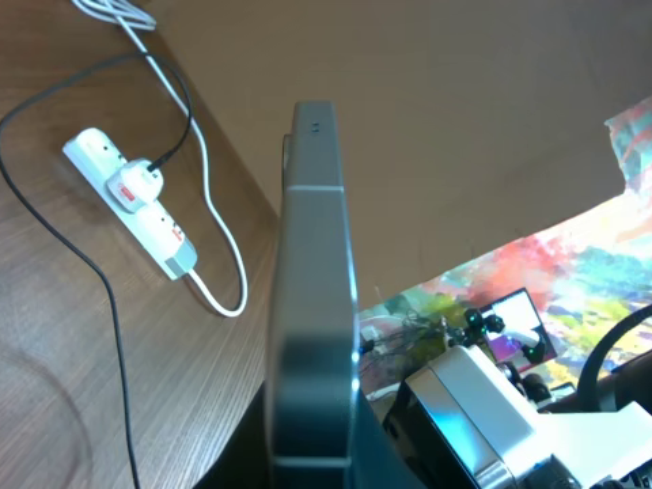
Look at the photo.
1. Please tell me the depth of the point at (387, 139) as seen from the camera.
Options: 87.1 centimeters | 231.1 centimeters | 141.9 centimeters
87.1 centimeters
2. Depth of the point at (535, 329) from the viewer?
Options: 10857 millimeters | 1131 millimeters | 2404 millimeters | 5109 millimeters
2404 millimeters
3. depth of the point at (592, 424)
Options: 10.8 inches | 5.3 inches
5.3 inches
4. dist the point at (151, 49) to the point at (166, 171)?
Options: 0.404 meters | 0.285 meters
0.285 meters
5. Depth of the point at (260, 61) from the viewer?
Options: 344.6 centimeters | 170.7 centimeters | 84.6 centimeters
84.6 centimeters
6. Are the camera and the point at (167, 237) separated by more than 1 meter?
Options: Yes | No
No
